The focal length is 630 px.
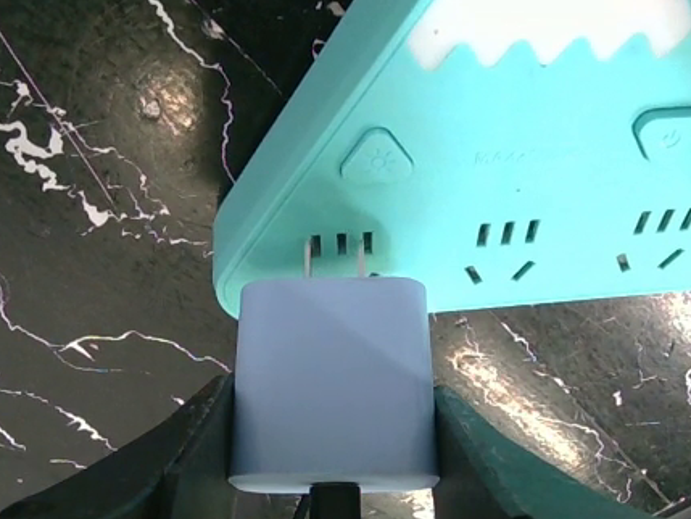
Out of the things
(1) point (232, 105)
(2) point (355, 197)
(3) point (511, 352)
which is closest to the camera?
(2) point (355, 197)

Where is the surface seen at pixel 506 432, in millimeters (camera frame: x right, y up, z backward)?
(66, -71, -252)

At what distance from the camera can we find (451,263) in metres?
0.164

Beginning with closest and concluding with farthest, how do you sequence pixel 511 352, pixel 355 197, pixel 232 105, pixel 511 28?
pixel 511 28 → pixel 355 197 → pixel 232 105 → pixel 511 352

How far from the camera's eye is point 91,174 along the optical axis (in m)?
0.177

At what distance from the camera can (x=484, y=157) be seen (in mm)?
142

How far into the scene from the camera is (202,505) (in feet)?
0.305

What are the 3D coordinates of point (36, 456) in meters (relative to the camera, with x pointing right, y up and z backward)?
(-0.118, -0.075, -0.234)

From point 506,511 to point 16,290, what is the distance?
0.563 feet

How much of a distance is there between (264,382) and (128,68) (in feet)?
0.301

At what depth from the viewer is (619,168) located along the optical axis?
14.7cm

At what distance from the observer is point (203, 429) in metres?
0.101

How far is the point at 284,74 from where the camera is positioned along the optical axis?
0.550 feet

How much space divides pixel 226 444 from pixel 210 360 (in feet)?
0.347

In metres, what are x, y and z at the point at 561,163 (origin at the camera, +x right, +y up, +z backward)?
(0.049, 0.022, -0.145)

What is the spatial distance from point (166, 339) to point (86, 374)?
33mm

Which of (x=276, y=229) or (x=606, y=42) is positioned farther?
(x=276, y=229)

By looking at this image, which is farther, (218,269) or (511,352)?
(511,352)

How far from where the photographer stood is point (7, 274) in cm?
19.1

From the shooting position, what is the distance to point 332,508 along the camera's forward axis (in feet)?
0.396

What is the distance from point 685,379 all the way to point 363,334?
180 millimetres

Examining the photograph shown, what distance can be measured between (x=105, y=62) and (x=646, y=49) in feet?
0.413

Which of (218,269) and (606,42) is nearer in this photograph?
(606,42)
